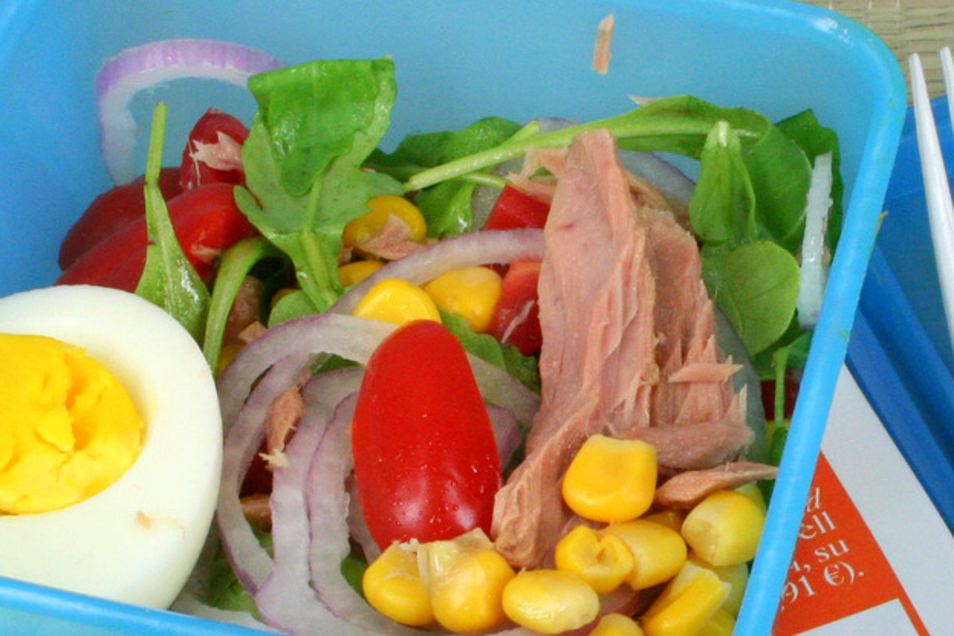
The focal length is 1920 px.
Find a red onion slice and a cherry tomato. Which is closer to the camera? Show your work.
Red onion slice: at (153, 74), depth ≈ 28.2 cm
Cherry tomato: at (422, 439), depth ≈ 23.7 cm
Depths: 23.7 < 28.2
Answer: cherry tomato
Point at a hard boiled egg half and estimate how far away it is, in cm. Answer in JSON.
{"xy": [51, 444], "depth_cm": 23.3}
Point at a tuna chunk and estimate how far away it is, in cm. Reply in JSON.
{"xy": [581, 346], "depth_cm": 25.5}
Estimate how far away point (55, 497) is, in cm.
23.3
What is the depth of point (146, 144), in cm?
29.2
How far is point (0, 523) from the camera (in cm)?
22.8
